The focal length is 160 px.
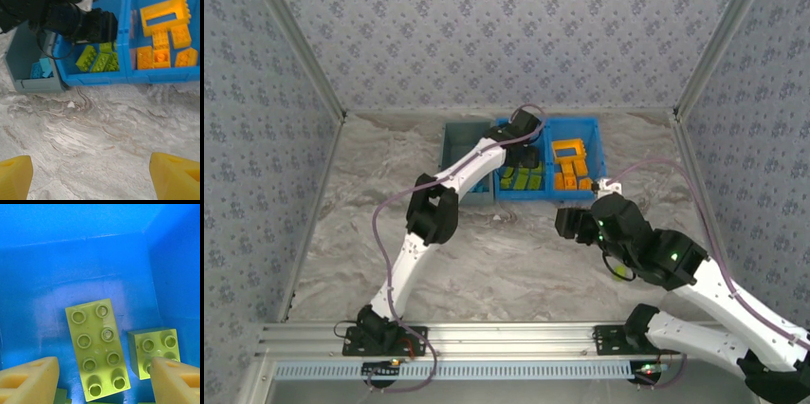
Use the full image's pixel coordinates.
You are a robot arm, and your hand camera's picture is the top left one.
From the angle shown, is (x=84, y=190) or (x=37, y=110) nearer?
(x=84, y=190)

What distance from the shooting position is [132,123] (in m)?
0.350

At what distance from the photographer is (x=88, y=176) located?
33.6 cm

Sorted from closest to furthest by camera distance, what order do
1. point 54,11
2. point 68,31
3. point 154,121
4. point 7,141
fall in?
point 54,11 < point 68,31 < point 154,121 < point 7,141

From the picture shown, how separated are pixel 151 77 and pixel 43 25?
8.60 inches

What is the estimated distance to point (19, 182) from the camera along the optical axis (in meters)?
0.077

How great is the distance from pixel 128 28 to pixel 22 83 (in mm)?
299

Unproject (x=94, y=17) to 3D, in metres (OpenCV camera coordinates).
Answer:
(-0.011, -0.161, 0.315)

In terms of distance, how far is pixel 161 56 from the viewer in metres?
0.343

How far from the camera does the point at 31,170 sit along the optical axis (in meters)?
0.093

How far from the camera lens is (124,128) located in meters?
0.351

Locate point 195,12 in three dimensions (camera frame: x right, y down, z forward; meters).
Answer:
(0.215, -0.196, 0.380)

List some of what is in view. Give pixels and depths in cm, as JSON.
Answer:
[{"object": "desk", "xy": [92, 133], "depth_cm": 36.9}]

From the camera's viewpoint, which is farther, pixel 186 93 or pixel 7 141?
pixel 7 141

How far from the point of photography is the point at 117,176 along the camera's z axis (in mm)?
320

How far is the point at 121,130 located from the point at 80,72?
19.0cm

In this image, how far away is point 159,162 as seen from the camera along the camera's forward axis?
0.084 meters

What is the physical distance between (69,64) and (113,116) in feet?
0.533
